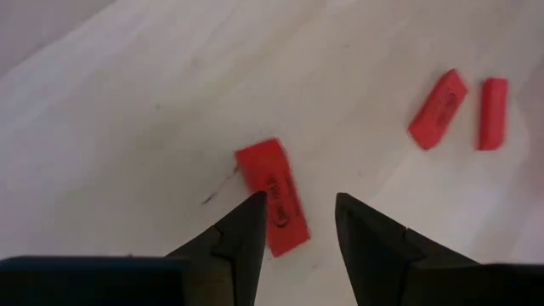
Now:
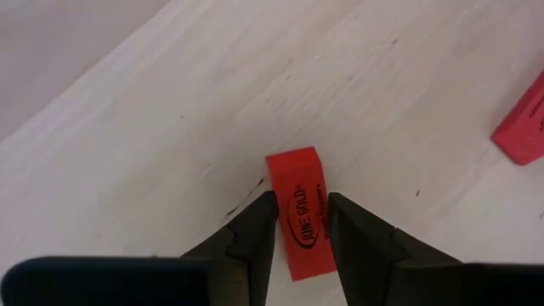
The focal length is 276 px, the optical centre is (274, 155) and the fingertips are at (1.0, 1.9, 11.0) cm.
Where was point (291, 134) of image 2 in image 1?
[258, 126]
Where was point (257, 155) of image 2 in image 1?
[229, 147]
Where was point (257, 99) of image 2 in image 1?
[230, 91]
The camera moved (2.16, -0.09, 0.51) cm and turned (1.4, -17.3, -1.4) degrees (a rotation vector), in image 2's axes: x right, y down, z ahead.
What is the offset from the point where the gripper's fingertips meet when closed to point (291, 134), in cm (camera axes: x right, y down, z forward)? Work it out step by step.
In image 1: (258, 126)
Lens distortion: small
Corrected for the turn = (258, 126) rotated by (-1.4, 17.3, 1.4) degrees = (343, 133)
Parallax in x = 343 − 291 = 52 px
Pixels from centre = 343 − 274 = 69 px
Depth = (focal length × move right − pixels from centre × move ahead) / parallax = (276 × 2.16 − 69 × 0.51) / 52 = (596.16 − 35.19) / 52 = 560.97 / 52 = 10.8 cm
Right of the camera = (x − centre x) × depth / focal length = (291 − 274) × 10.8 / 276 = 0.7 cm
Down from the camera = (y − centre y) × depth / focal length = (134 − 155) × 10.8 / 276 = -0.8 cm
From the fingertips = (right, down, depth) − fingertips = (0.7, -0.8, 10.8) − (1.0, 1.9, 11.0) = (-0.3, -2.7, -0.2) cm
Between the fingers? no
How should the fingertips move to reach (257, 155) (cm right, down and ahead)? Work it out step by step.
In image 1: (229, 147)
Lens distortion: small
Corrected for the turn = (229, 147) rotated by (-1.4, 17.3, 1.4) degrees = (313, 154)
Parallax in x = 313 − 257 = 56 px
Pixels from centre = 313 − 274 = 39 px
Depth = (focal length × move right − pixels from centre × move ahead) / parallax = (276 × 2.16 − 39 × 0.51) / 56 = (596.16 − 19.89) / 56 = 576.27 / 56 = 10.3 cm
Right of the camera = (x − centre x) × depth / focal length = (257 − 274) × 10.3 / 276 = -0.6 cm
Down from the camera = (y − centre y) × depth / focal length = (155 − 155) × 10.3 / 276 = 0.0 cm
From the fingertips = (right, down, depth) − fingertips = (-0.6, 0.0, 10.3) − (1.0, 1.9, 11.0) = (-1.6, -1.9, -0.7) cm
Between the fingers? no
